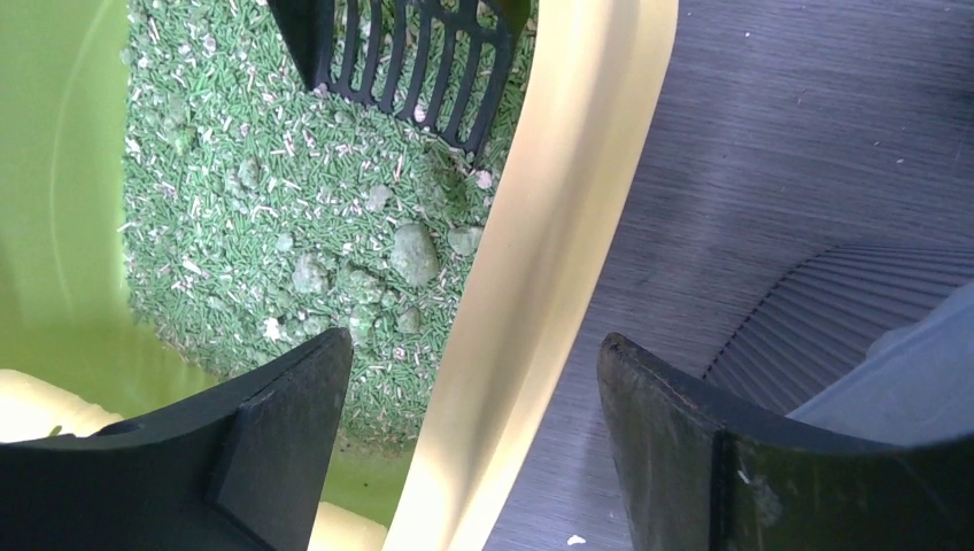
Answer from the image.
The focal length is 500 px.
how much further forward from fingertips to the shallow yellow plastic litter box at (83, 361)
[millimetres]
62 mm
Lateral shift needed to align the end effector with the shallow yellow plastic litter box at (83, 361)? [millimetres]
left: 221 mm
